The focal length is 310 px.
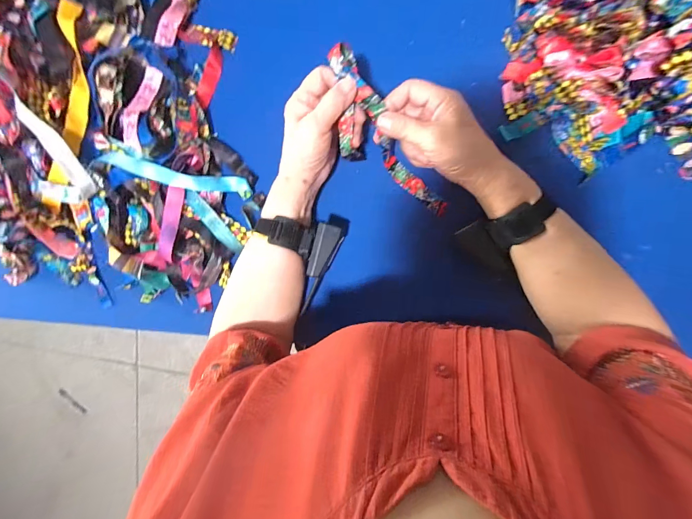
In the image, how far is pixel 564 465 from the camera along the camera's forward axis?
18.7 cm

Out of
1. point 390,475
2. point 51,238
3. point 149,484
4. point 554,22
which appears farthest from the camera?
point 51,238

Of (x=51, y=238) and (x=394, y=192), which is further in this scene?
(x=51, y=238)

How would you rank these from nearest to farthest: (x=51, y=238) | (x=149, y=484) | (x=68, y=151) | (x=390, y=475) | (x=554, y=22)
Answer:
(x=390, y=475) < (x=149, y=484) < (x=554, y=22) < (x=68, y=151) < (x=51, y=238)

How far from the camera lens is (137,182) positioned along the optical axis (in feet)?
1.374

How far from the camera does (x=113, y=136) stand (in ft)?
1.334

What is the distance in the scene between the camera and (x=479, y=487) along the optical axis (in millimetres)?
177

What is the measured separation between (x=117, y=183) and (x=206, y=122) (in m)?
0.145

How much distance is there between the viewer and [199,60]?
43.9 centimetres

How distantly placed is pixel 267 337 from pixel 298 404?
14.2 cm

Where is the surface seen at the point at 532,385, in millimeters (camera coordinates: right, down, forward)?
(136, 92, 228)

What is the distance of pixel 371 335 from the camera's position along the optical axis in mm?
283

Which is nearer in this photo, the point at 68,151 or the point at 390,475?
the point at 390,475

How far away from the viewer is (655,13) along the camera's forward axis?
0.320 metres

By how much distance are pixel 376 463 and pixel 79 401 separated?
2.180 m

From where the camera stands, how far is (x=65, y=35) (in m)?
0.391

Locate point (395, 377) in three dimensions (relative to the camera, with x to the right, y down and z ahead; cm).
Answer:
(4.0, 9.4, 25.0)

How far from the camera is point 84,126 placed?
425 millimetres

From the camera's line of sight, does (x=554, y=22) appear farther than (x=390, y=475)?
Yes

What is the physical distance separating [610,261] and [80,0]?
70.5 centimetres

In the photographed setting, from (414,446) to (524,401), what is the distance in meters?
0.085

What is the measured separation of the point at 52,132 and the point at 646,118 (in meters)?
0.716

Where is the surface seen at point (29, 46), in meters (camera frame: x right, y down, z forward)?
(-0.390, -0.262, 0.385)
